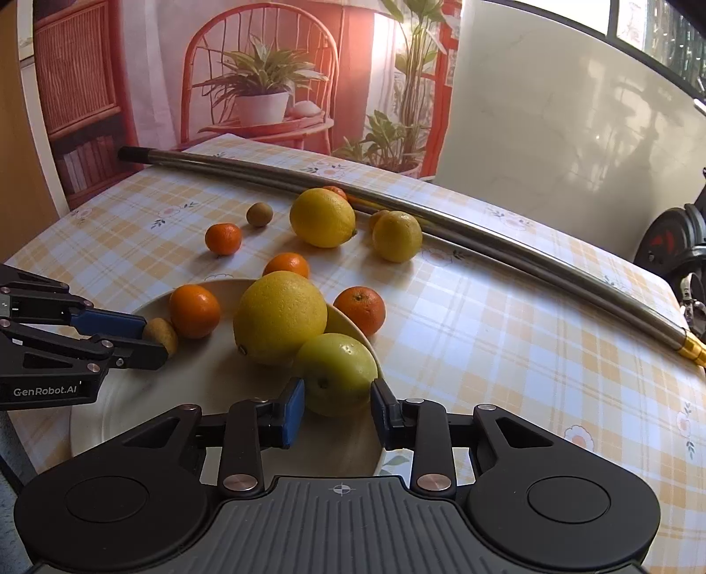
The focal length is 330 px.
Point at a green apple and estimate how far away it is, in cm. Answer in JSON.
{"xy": [338, 375], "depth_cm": 15.0}
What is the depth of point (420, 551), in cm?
4.1
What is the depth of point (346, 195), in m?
0.353
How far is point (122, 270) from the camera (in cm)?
28.2
